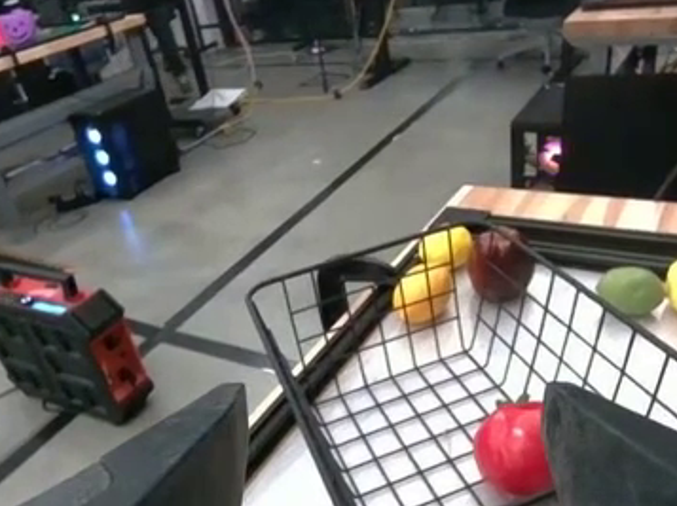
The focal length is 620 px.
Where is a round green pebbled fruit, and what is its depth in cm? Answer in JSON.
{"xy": [628, 285], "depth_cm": 57.7}
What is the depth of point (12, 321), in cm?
182.1
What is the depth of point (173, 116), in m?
4.39
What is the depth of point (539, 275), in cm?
67.5
